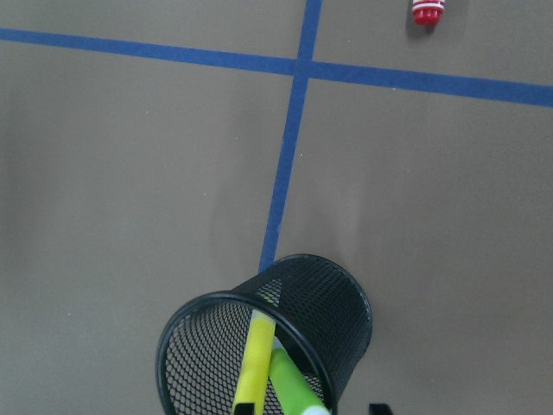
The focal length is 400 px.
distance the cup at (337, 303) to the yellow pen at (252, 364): 5.5 cm.
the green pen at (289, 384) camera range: 18.1 cm.
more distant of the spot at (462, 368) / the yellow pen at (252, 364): The spot at (462, 368).
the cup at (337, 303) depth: 21.3 cm.
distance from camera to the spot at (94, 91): 31.9 cm.
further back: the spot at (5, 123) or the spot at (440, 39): The spot at (5, 123).
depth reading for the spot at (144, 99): 30.0 cm.
